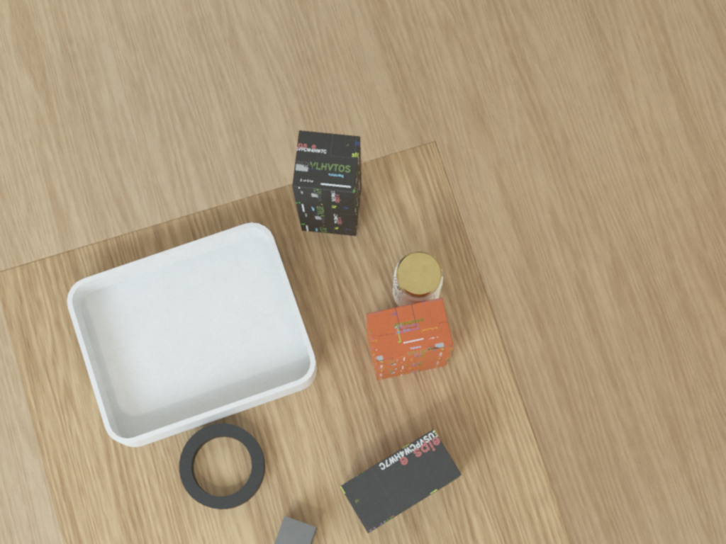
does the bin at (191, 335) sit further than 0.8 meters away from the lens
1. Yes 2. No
1
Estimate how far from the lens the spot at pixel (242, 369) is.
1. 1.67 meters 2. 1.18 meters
1
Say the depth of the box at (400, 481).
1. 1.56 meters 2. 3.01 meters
1
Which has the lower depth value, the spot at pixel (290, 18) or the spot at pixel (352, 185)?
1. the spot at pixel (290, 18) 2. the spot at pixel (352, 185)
2
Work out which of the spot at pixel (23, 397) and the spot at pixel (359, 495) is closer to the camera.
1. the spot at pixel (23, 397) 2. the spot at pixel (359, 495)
2
